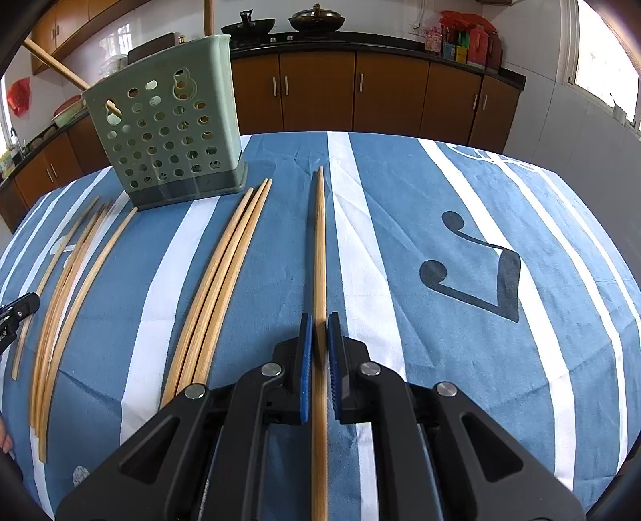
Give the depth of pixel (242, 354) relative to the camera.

The depth is 12.0 cm.

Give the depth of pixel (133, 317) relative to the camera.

The depth is 12.9 cm.

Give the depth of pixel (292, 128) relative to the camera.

The depth is 120.6 cm.

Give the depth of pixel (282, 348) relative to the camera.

The depth is 9.5 cm.

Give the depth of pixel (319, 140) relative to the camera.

The depth is 28.7 cm.

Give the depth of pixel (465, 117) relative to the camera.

The depth is 115.0 cm.

